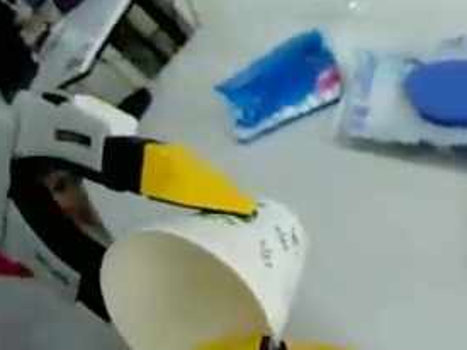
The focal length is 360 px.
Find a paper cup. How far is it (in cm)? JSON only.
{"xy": [191, 281], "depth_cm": 11.3}
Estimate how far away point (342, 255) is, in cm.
26.1
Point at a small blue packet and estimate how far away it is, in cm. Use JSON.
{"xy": [292, 80], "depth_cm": 36.2}
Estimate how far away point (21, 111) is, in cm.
14.5
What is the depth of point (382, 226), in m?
0.254
